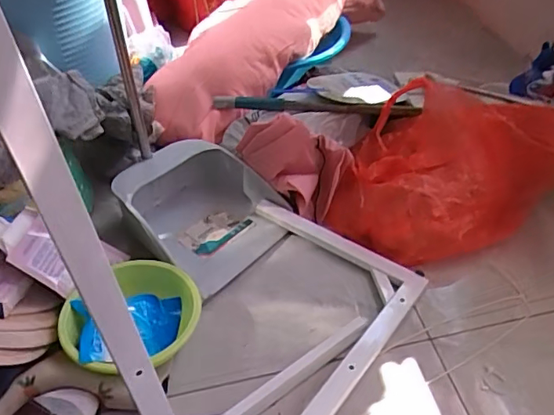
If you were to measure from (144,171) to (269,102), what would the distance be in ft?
0.932

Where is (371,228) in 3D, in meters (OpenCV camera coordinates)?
(0.153, 0.034, 0.865)

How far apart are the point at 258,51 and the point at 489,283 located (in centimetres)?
62.8

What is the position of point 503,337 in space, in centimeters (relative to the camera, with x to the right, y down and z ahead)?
(32.5, 18.7, 76.2)

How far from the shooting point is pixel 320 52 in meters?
1.191

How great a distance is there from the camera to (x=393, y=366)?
0.748 m

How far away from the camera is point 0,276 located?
777 millimetres

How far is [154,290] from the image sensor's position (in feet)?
2.711

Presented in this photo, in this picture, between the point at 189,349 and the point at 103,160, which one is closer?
the point at 189,349

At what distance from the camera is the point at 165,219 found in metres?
0.988

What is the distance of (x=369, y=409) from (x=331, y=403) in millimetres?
56

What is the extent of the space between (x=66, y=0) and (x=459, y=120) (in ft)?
2.270

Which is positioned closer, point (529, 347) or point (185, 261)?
point (529, 347)

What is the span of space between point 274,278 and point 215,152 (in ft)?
0.854

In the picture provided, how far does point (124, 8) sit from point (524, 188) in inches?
34.31

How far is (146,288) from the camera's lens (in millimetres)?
827

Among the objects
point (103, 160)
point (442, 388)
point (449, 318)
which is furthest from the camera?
point (103, 160)

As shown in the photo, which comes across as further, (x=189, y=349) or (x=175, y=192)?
(x=175, y=192)

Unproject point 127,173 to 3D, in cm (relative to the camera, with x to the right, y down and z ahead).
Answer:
(-25.6, -5.8, 90.2)

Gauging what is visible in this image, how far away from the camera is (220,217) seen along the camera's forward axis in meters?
0.958

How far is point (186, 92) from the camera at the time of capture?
44.15 inches

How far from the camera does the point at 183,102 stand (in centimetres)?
113.7

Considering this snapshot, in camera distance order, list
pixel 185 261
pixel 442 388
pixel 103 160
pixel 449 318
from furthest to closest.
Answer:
pixel 103 160 > pixel 185 261 > pixel 449 318 > pixel 442 388
